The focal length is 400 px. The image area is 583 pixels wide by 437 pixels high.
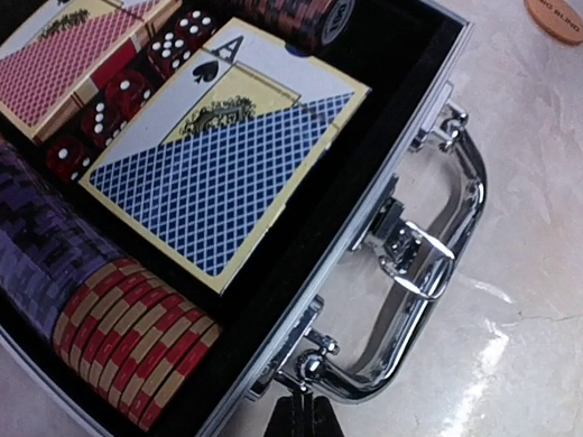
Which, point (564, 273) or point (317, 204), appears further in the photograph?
point (564, 273)

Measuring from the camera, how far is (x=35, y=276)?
94 millimetres

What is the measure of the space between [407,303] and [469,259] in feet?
0.117

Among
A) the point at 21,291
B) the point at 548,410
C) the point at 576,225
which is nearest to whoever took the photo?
the point at 21,291

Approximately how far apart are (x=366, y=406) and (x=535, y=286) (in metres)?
0.086

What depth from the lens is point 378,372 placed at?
12.3 cm

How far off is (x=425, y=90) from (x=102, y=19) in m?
0.139

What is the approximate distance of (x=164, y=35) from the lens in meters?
0.150

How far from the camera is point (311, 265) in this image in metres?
0.111

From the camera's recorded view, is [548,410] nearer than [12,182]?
No

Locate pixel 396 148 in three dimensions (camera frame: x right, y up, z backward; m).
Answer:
(0.033, 0.022, -0.122)

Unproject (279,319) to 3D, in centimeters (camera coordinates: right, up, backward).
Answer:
(-0.3, -2.7, -10.5)

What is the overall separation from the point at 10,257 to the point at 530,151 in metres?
0.212

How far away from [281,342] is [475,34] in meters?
0.188

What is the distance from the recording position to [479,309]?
140mm

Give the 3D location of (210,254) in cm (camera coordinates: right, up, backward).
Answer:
(-2.4, -1.1, -11.7)

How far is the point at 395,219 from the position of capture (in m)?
0.118

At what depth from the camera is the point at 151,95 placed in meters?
0.144

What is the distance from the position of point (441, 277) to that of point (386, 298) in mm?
22

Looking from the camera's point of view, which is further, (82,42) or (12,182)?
(82,42)

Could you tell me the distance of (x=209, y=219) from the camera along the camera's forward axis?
12.0cm

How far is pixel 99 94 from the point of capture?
0.146 meters

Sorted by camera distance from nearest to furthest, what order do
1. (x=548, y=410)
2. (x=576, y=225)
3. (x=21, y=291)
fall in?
(x=21, y=291), (x=548, y=410), (x=576, y=225)
